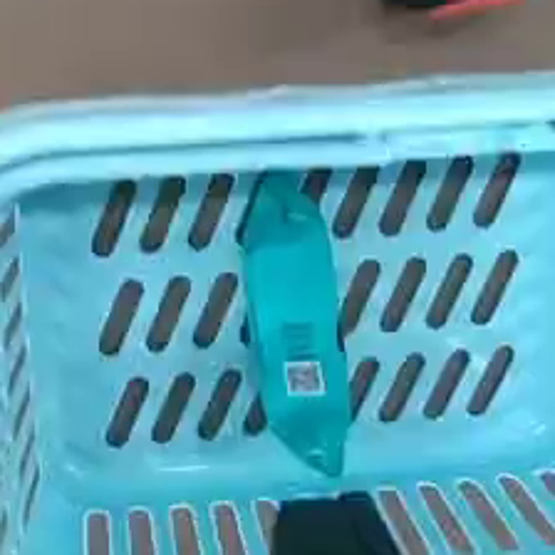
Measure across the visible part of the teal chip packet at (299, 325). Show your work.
Real size ≈ 3.5 cm
Opposite edges: (252, 331), (335, 322)
Size in pixels = √((335 - 252)² + (331 - 322)²) = 83 px
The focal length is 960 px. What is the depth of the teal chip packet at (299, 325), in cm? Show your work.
Depth = focal length × real size / size in pixels = 960 × 3.5 / 83 = 40.5 cm
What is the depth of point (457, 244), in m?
0.44
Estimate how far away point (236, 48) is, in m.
0.42
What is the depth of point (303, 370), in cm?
40.1
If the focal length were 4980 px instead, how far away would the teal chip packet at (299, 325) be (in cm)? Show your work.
Depth = focal length × real size / size in pixels = 4980 × 3.5 / 83 = 210.0 cm
